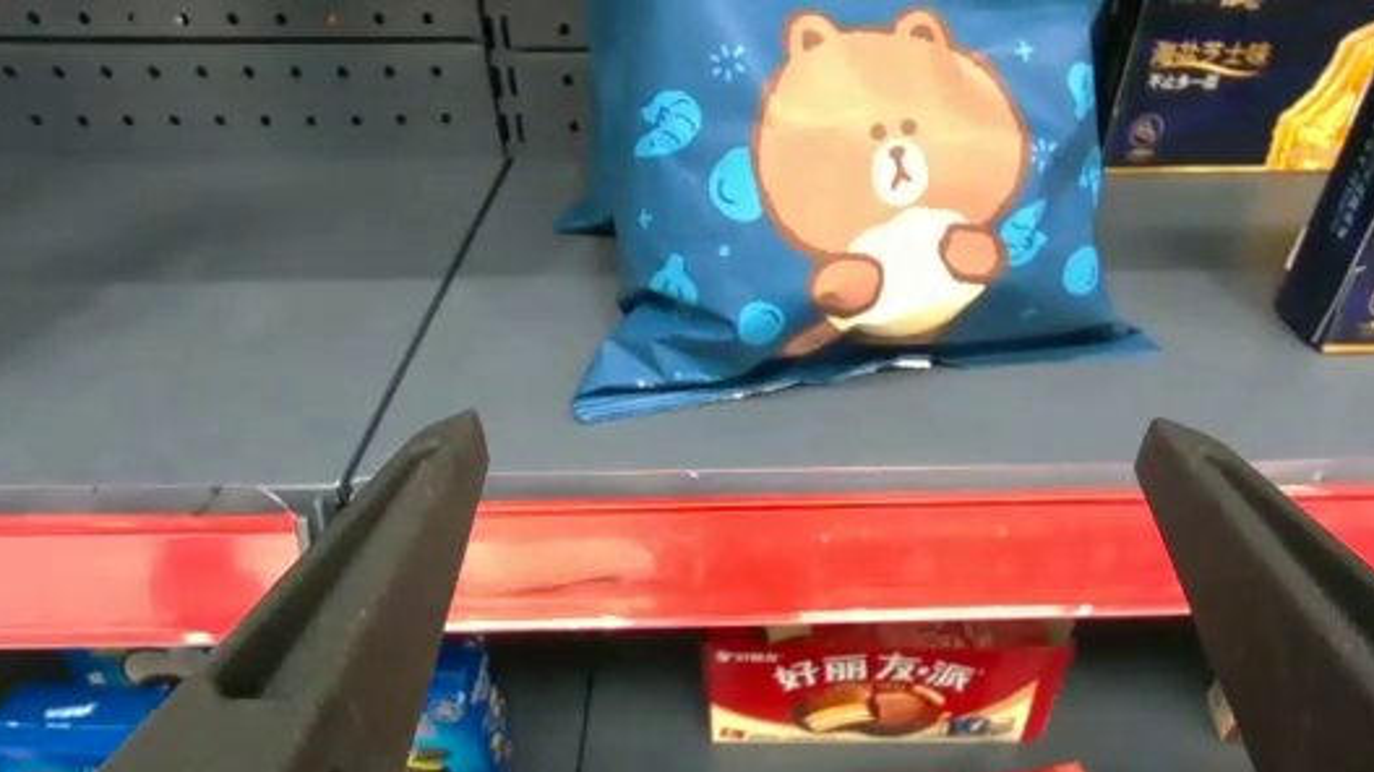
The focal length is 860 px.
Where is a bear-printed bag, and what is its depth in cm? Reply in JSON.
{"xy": [851, 157], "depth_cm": 27.1}
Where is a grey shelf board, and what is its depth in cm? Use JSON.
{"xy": [1330, 415], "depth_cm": 29.8}
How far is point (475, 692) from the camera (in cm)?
57.9
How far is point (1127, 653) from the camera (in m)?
0.738
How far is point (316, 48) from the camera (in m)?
0.440
